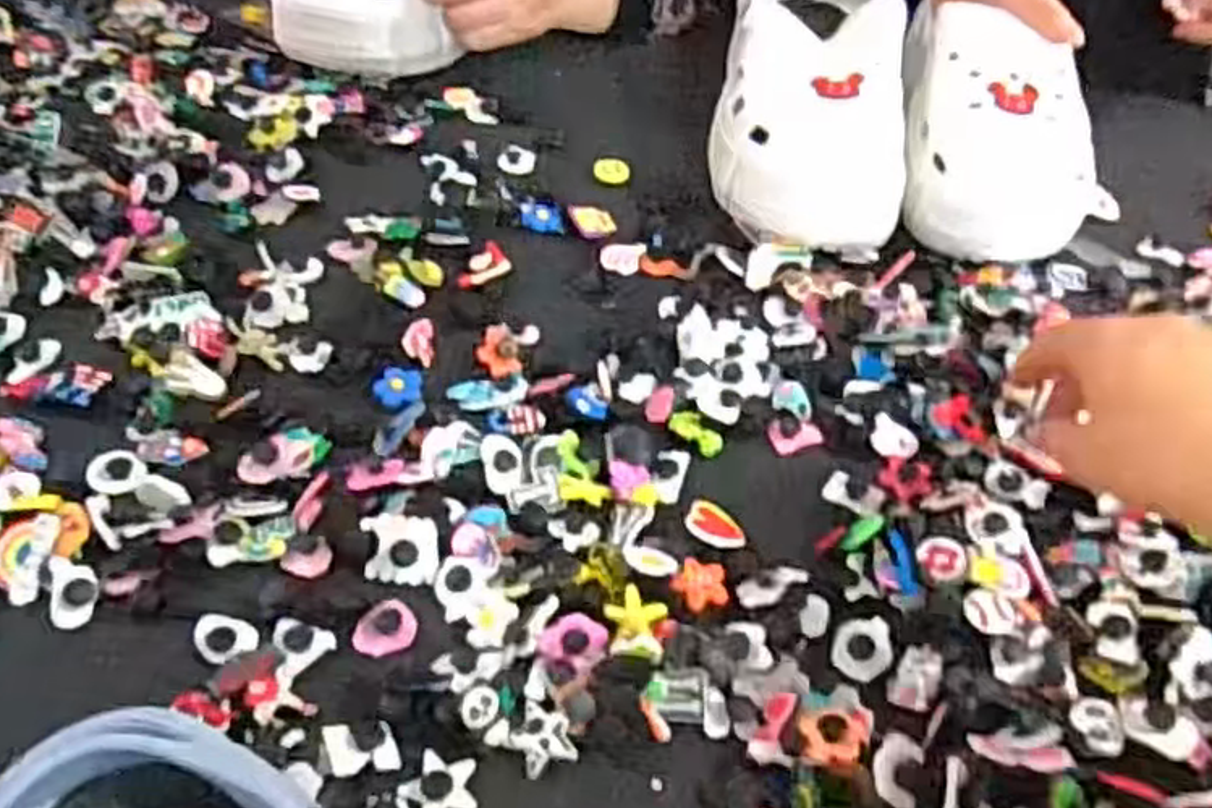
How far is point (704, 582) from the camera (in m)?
0.462
